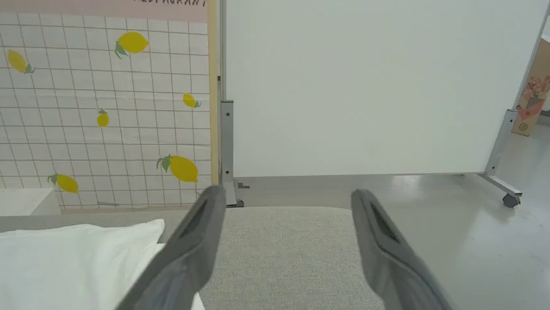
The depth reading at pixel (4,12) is 74 cm.
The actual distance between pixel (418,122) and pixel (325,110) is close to 39 cm.
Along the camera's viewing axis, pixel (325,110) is 116 cm out.
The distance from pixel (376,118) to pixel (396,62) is 21 cm.
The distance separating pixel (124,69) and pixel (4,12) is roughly 29 cm.
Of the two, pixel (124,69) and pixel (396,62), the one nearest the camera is pixel (124,69).
